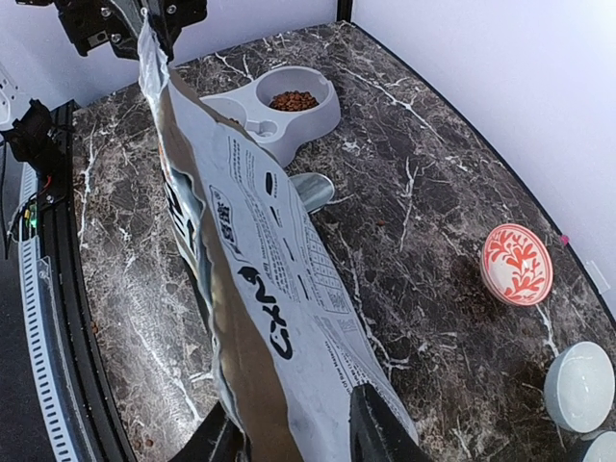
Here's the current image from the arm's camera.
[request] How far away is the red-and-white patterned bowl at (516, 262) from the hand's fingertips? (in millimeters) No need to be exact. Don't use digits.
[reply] four hundred thirty-four millimetres
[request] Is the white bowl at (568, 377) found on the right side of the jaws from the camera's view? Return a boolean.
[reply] true
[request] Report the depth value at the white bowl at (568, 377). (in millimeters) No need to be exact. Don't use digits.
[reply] three hundred millimetres
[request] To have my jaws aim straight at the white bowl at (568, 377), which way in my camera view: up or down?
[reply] down
